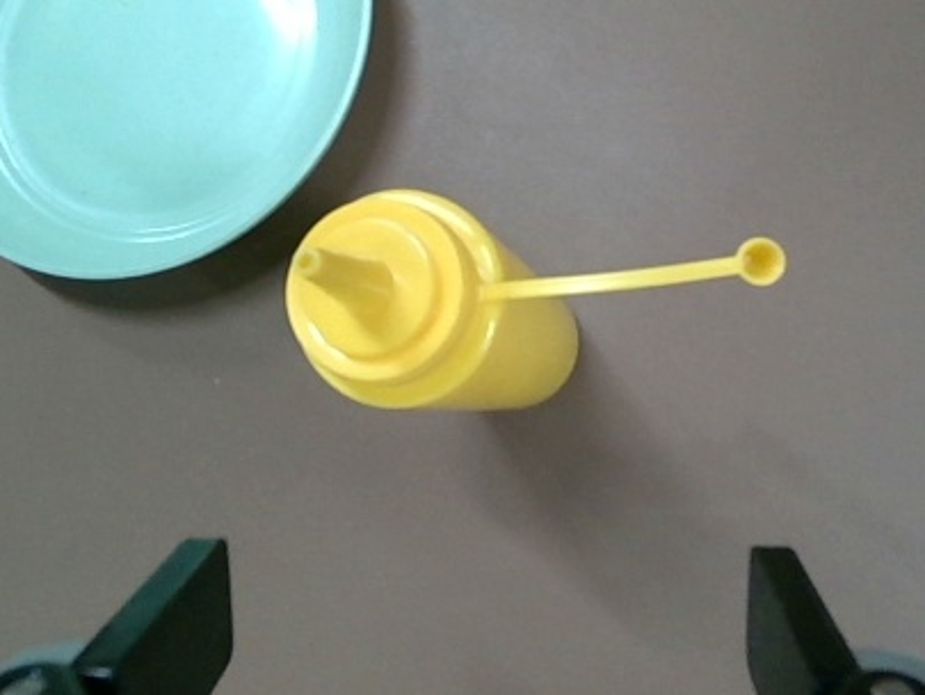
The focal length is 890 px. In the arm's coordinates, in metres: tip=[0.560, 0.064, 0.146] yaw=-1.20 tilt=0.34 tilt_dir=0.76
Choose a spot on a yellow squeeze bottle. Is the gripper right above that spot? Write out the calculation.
Yellow squeeze bottle: at (416, 309)
Spot straight below the gripper: (581, 496)
Gap right in the picture ≈ -0.016 m
Gap up in the picture ≈ 0.048 m
Picture right, in the arm's axes = (cos(yaw), sin(yaw)) = (cos(-1.20), sin(-1.20)) = (0.362, -0.932)
Picture up, in the arm's axes = (-sin(yaw), cos(yaw)) = (0.932, 0.362)
Move = gap right × picture right + gap up × picture up = -0.016 × (0.362, -0.932) + 0.048 × (0.932, 0.362) = (0.039, 0.032) m
Goal = tip + move = (0.560, 0.064) + (0.039, 0.032) = (0.599, 0.096) m
Length of the move = √(0.039² + 0.032²) = 0.050 m
Lined up (within 0.02 m)? 0.050 ≥ 0.02, so no
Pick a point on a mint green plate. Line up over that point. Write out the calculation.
Mint green plate: at (131, 44)
Spot straight below the gripper: (581, 496)
Gap right in the picture ≈ -0.182 m
Gap up in the picture ≈ 0.181 m
Picture right, in the arm's axes = (cos(yaw), sin(yaw)) = (cos(-1.20), sin(-1.20)) = (0.362, -0.932)
Picture up, in the arm's axes = (-sin(yaw), cos(yaw)) = (0.932, 0.362)
Move = gap right × picture right + gap up × picture up = -0.182 × (0.362, -0.932) + 0.181 × (0.932, 0.362) = (0.103, 0.235) m
Goal = tip + move = (0.560, 0.064) + (0.103, 0.235) = (0.663, 0.299) m
Length of the move = √(0.103² + 0.235²) = 0.257 m
Lined up to begin with (within 0.02 m)? 0.257 ≥ 0.02, so no
